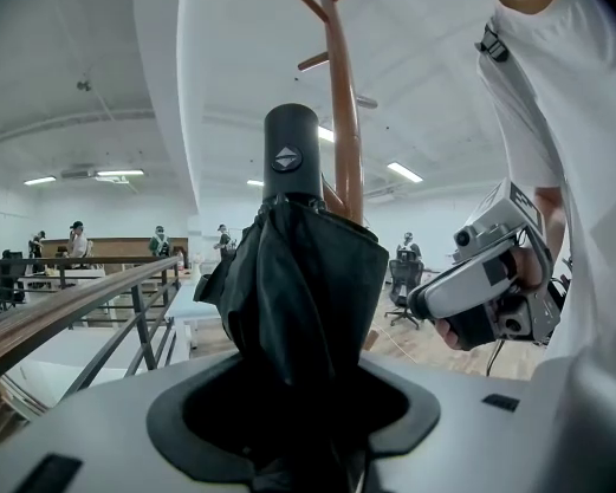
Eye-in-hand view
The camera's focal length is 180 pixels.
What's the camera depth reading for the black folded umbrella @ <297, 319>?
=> 0.08 m
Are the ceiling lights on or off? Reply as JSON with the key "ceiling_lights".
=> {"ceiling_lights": "on"}
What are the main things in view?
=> There is a folded black umbrella, a wooden coat stand, a railing, an office chair, several people, and a person in white holding a grey and black handheld device.
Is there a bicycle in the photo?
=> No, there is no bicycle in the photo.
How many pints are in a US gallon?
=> Eight pints
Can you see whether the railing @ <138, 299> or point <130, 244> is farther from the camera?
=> point <130, 244>
